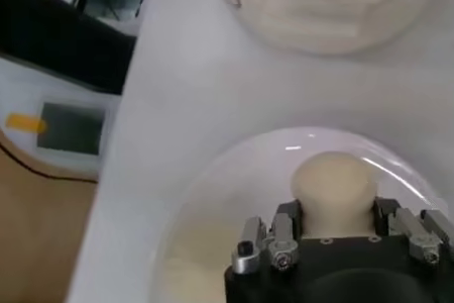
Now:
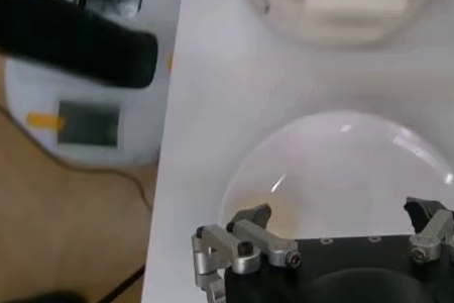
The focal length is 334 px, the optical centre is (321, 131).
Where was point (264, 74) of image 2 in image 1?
[234, 79]
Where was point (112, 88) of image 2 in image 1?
[99, 93]
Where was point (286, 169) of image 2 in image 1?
[247, 187]
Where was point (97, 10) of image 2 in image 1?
[96, 14]
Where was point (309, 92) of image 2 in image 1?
[283, 102]
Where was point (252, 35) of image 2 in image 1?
[225, 37]
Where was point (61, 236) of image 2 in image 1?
[33, 246]
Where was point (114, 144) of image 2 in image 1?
[96, 152]
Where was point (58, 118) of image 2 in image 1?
[40, 121]
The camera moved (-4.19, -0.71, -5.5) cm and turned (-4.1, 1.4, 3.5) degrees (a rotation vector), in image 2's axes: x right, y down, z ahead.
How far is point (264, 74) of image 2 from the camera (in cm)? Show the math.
Same point in image 1: (234, 79)
Lens distortion: small
With the camera's turn undone = (234, 79) rotated by (4.1, -1.4, -3.5) degrees = (220, 60)
Shift in x = 220 - 264 = -44 px
Pixels from centre = 220 - 321 = -101 px
Depth = (focal length * move right - pixels from centre * move ahead) / shift = (334 * (-4.19) - (-101) * (-5.5)) / (-44) = (-1399.46 - 555.5) / (-44) = -1954.96 / (-44) = 44.4 cm
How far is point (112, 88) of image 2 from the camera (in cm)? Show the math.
Same point in image 1: (99, 93)
Lens distortion: small
With the camera's turn undone = (99, 93) rotated by (4.1, -1.4, -3.5) degrees = (82, 82)
Shift in x = 82 - 112 = -30 px
Pixels from centre = 82 - 321 = -239 px
Depth = (focal length * move right - pixels from centre * move ahead) / shift = (334 * (-4.19) - (-239) * (-5.5)) / (-30) = (-1399.46 - 1314.5) / (-30) = -2713.96 / (-30) = 90.5 cm
